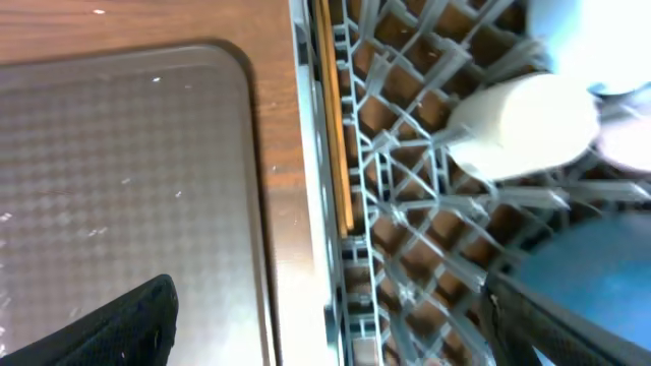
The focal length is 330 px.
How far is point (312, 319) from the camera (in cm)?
31.7
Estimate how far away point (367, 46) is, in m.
0.309
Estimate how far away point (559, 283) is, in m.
0.222
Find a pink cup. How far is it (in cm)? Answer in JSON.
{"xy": [631, 147], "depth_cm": 25.6}
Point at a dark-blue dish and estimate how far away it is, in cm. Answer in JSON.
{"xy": [595, 269], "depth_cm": 21.1}
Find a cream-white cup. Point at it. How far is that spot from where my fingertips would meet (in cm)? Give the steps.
Where the fingertips would meet: pixel (321, 302), depth: about 9.5 cm
Cream-white cup: pixel (524, 124), depth: about 20.6 cm
Forward = object depth - fingertip depth = 20.6 - 9.5 = 11.1 cm
Right of the fingertips: about 12.7 cm
Down from the fingertips: about -7.1 cm
Total distance = sqrt(forward^2 + right^2 + down^2) = sqrt(11.1^2 + 12.7^2 + (-7.1)^2) = 18.3 cm
